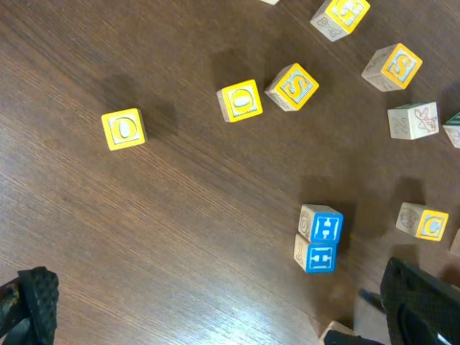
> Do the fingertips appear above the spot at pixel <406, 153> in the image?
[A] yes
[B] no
B
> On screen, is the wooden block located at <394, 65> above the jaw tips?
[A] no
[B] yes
B
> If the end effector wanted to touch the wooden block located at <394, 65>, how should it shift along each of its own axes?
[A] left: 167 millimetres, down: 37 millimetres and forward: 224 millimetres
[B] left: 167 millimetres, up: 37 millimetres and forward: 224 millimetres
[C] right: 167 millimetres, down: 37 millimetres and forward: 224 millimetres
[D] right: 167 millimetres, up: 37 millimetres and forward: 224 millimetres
D
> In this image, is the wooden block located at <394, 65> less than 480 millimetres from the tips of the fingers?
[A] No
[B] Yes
B
